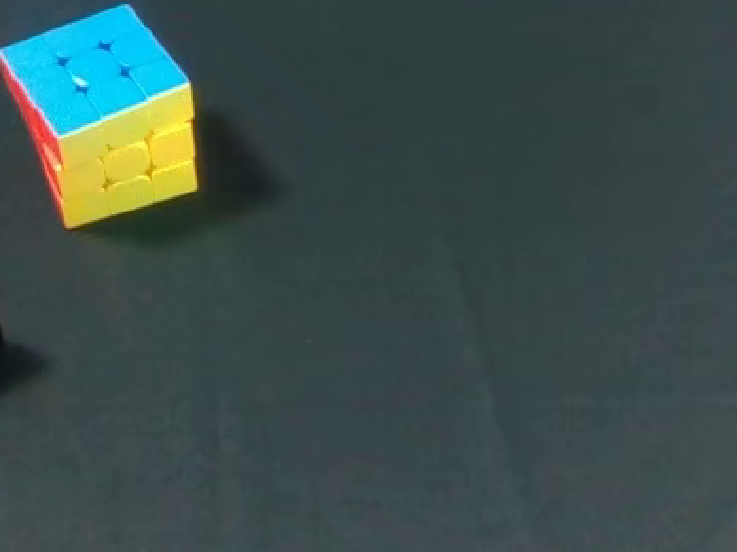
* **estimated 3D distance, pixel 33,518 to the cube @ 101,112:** 147 millimeters
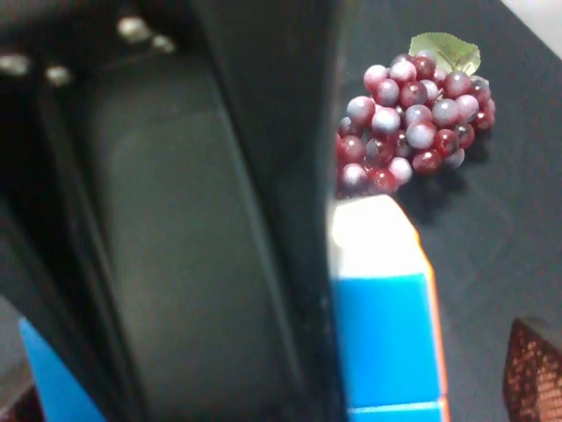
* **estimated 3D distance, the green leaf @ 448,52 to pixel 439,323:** 190 millimeters
